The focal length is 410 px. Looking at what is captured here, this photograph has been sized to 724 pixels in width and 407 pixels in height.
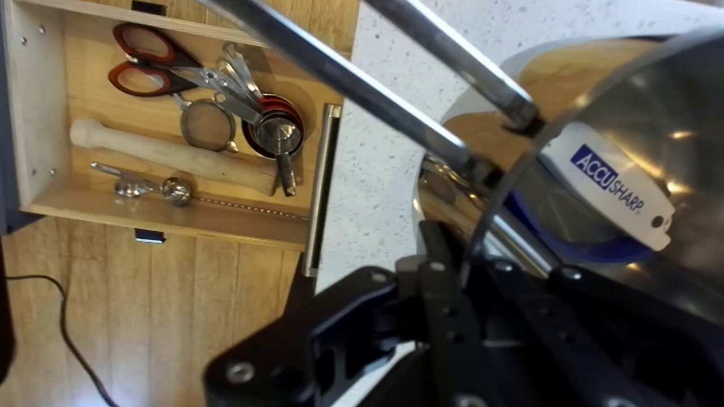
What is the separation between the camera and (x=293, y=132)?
56.0 centimetres

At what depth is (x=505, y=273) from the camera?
124 millimetres

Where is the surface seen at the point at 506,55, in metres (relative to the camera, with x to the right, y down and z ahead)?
(0.096, -0.103, 0.285)

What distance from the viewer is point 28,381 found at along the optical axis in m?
1.508

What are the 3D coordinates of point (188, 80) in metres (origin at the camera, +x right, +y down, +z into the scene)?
(-0.248, -0.174, 0.580)

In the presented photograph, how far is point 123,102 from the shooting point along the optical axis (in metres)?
0.592

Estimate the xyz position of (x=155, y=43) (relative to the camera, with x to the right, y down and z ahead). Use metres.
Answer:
(-0.285, -0.218, 0.561)

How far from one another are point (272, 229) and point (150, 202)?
7.37 inches

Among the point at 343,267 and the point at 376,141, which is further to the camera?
the point at 343,267

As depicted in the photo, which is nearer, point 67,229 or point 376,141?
point 376,141

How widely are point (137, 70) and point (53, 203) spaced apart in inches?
8.36

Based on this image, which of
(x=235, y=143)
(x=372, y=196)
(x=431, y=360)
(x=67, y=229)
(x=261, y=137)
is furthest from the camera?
(x=67, y=229)

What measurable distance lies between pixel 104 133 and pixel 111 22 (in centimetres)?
14.9

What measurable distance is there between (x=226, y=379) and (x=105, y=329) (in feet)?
5.429

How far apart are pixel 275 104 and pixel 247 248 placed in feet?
3.017

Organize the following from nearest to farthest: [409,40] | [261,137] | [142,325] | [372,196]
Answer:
[409,40] < [372,196] < [261,137] < [142,325]

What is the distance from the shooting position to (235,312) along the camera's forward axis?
1.474 metres

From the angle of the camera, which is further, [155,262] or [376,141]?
[155,262]

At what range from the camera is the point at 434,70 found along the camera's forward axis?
287 mm

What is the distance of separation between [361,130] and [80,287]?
4.758 feet

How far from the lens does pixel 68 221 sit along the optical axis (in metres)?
1.272

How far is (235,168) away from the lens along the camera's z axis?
59.4cm

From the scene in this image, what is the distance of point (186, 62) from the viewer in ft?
1.871
